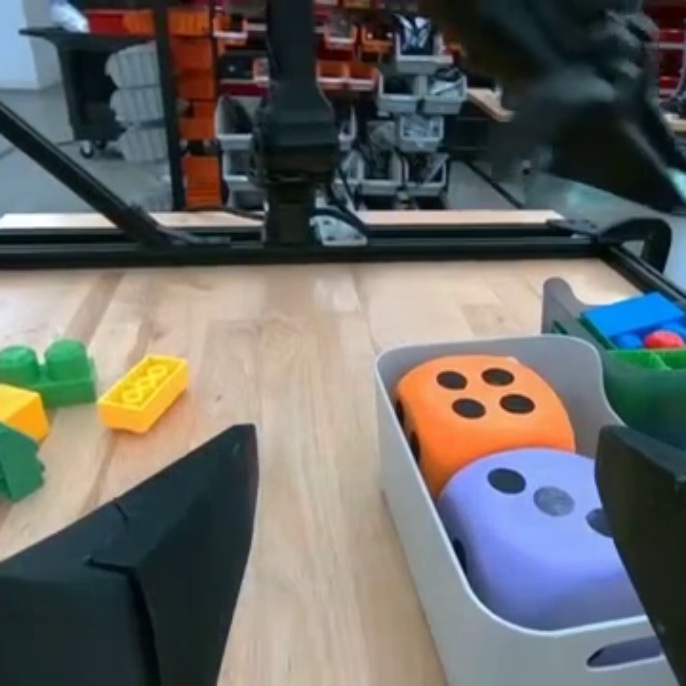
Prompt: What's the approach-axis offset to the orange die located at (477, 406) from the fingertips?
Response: 18.2 cm.

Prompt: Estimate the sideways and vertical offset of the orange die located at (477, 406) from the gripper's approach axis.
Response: 4.1 cm right, 8.1 cm down.

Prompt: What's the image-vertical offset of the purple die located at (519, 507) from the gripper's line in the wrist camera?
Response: 9.2 cm down.

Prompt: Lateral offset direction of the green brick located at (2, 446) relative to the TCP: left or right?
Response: Left.

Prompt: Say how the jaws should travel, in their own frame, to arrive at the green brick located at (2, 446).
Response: 21.6 cm left, 11.5 cm down, 20.1 cm forward.

